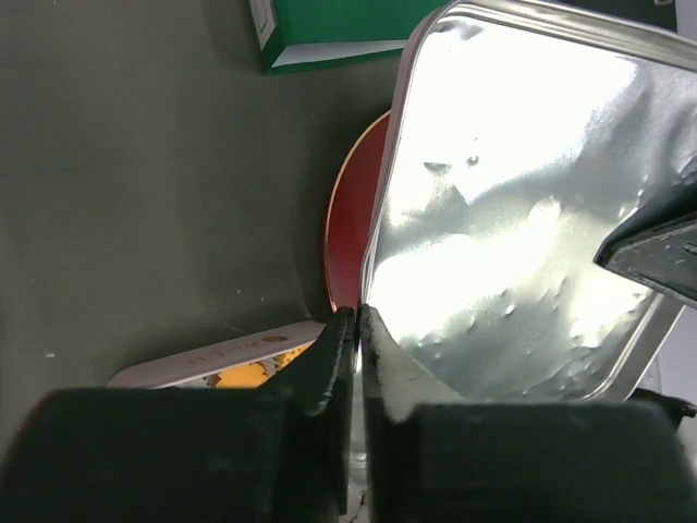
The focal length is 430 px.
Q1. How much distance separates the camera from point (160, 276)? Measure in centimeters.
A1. 30.7 centimetres

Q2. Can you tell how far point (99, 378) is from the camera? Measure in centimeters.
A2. 28.8 centimetres

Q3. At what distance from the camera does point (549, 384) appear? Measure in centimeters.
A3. 23.4 centimetres

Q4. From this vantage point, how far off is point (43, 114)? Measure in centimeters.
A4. 26.5 centimetres

